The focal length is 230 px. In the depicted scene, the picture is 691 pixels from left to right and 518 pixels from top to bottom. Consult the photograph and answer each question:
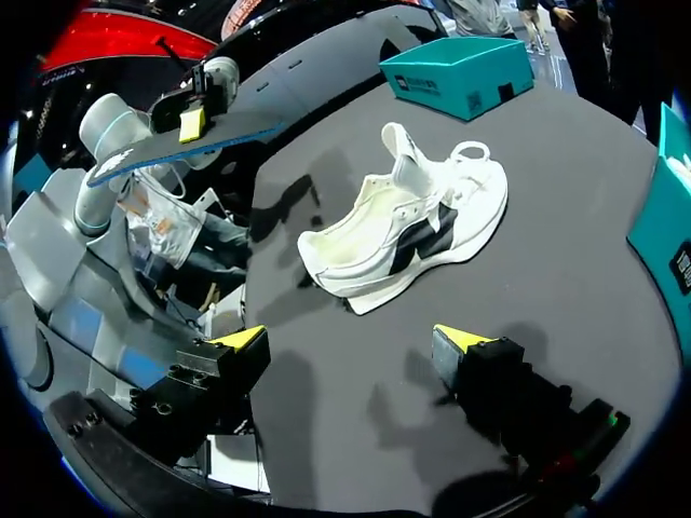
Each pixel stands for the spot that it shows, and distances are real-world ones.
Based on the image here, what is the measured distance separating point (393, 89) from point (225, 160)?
2386mm

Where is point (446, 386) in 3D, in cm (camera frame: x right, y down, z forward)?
(10.0, 14.5, 19.3)

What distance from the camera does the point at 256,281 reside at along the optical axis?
0.462 meters

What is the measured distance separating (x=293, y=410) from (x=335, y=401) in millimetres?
72

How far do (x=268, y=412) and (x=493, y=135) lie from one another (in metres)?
0.628

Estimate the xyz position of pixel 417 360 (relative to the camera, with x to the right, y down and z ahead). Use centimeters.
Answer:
(7.4, 12.6, 22.6)

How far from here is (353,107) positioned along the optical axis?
2.592 ft

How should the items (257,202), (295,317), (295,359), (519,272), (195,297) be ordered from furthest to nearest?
(195,297) → (257,202) → (295,317) → (295,359) → (519,272)

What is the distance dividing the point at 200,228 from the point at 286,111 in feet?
5.844

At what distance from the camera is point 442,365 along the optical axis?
0.318 feet

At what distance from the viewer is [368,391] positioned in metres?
0.230

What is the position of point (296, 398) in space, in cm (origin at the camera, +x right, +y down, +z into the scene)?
(-7.7, 21.1, 26.4)

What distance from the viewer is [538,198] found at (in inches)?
9.43

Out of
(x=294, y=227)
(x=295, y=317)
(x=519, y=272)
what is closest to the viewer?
(x=519, y=272)

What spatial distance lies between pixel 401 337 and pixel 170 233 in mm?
1270

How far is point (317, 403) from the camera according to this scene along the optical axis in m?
0.247

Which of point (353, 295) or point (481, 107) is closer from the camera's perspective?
point (353, 295)

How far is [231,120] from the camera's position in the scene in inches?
7.50

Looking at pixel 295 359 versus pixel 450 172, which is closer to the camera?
pixel 450 172

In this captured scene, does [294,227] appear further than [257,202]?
No

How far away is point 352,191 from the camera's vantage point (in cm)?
46.1

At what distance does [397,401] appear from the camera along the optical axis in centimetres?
20.7

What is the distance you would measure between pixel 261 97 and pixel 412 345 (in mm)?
2672
